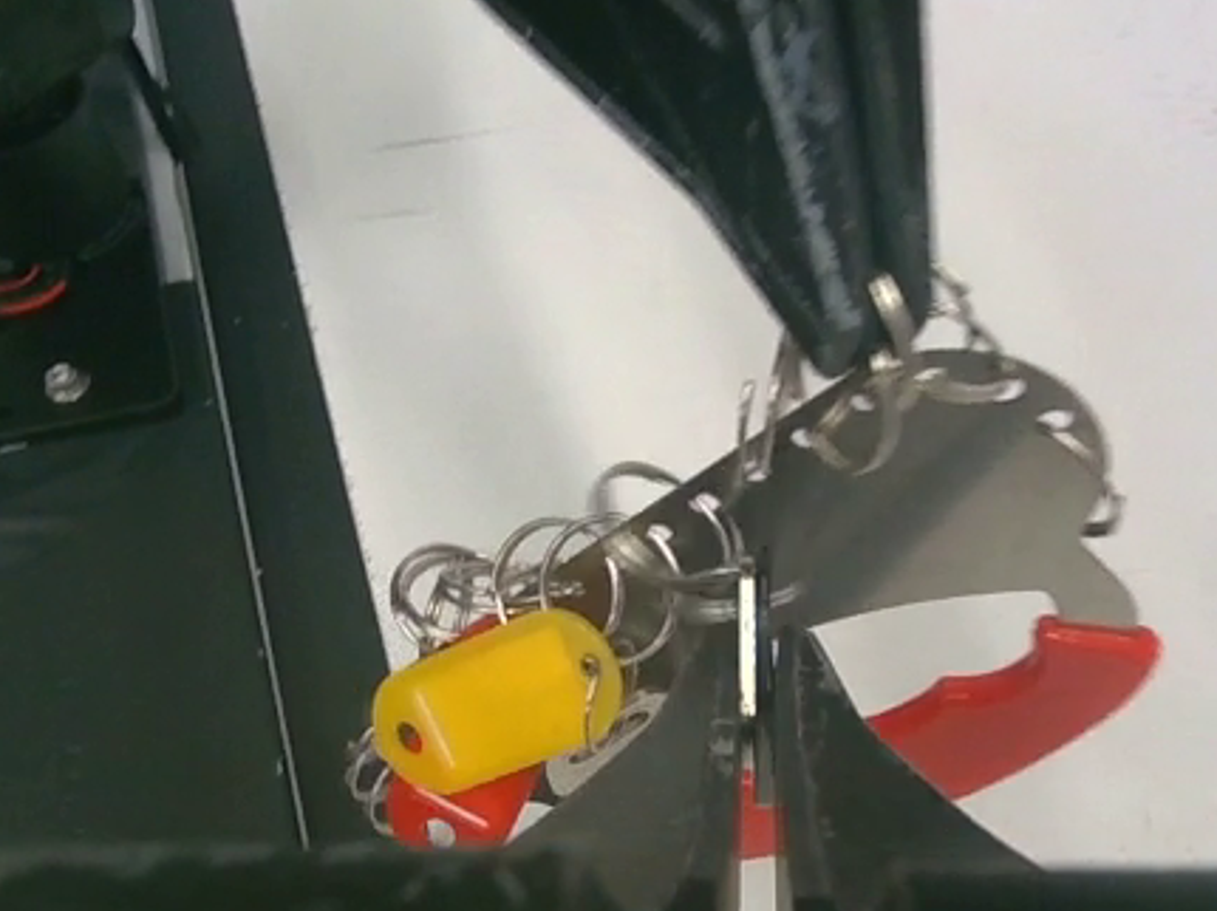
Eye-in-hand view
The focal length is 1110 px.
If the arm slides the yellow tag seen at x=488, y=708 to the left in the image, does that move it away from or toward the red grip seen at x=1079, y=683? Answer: away from
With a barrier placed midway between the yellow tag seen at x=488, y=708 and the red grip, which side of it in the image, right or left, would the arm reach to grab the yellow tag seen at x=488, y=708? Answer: left
